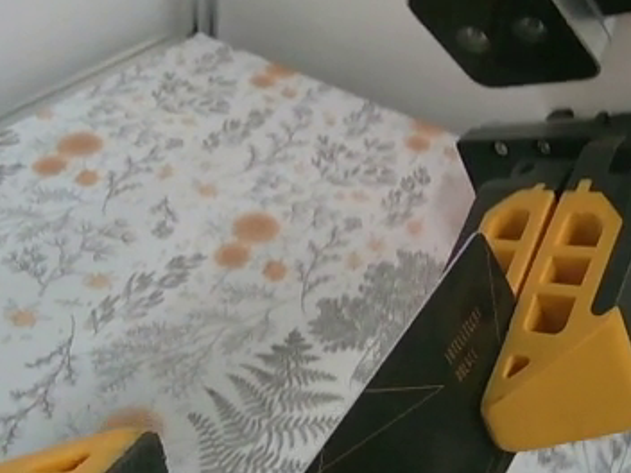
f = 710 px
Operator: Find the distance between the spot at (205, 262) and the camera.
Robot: I'd say 589 mm.
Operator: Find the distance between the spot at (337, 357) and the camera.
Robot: I'd say 524 mm.
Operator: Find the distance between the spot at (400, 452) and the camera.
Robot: I'd say 147 mm.
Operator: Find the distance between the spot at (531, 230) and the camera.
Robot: I'd say 181 mm.
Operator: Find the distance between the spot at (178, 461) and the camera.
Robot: I'd say 455 mm.
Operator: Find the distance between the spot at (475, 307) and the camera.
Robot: I'd say 161 mm.
